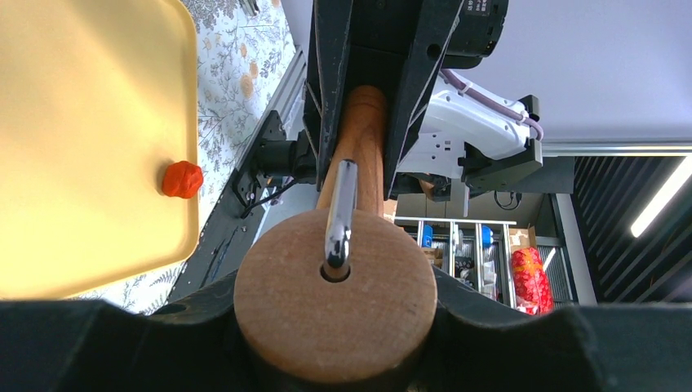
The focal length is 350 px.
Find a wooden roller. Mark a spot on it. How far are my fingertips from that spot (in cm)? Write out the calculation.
Where the fingertips would meet: pixel (342, 244), depth ≈ 14.9 cm
Wooden roller: pixel (337, 334), depth ≈ 6.2 cm
Forward = object depth - fingertip depth = 6.2 - 14.9 = -8.7 cm
Right of the fingertips ≈ 0.0 cm
Down from the fingertips ≈ 0.5 cm
Total distance = √(forward² + right² + down²) = √((-8.7)² + 0.0² + 0.5²) = 8.7 cm
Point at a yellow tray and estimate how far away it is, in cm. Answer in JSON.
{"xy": [99, 55], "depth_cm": 32.4}
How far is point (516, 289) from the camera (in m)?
3.66
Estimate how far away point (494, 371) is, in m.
0.05
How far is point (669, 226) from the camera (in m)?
2.81
